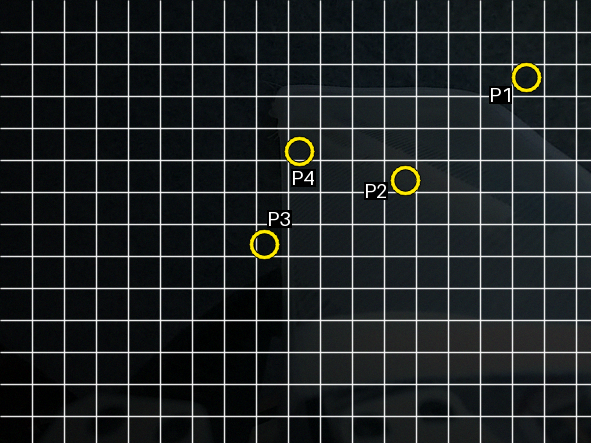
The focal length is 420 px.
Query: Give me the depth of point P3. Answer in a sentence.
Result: The distance between the lens and point P3 is 25.8 cm.
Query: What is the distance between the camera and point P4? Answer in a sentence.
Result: Point P4 sits 23.6 cm from the camera.
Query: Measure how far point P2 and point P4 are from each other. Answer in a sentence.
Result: Measured point to point, point P2 and point P4 are 6.1 cm apart.
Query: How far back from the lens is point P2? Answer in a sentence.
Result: The range from the camera to point P2 is 22.9 cm.
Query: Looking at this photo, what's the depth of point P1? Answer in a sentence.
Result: Point P1 lies at roughly 24.3 cm from the camera.
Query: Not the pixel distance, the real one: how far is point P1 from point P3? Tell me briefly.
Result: Straight-line distance, point P1 to point P3: 18.2 cm.
